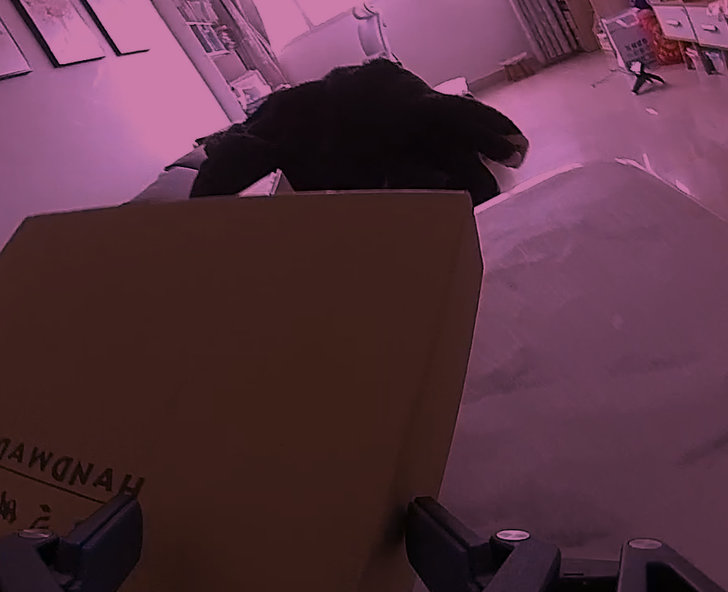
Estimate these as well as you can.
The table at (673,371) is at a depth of 24.5cm.
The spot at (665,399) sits 23.4cm from the camera.
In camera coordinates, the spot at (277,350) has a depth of 14.7cm.
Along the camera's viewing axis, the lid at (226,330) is 15.4cm out.
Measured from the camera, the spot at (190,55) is 374.2cm away.
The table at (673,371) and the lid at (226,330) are 19.7cm apart.
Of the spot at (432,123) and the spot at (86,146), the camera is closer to the spot at (432,123).
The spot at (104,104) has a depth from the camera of 233.7cm.
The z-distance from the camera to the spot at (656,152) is 237.9cm.
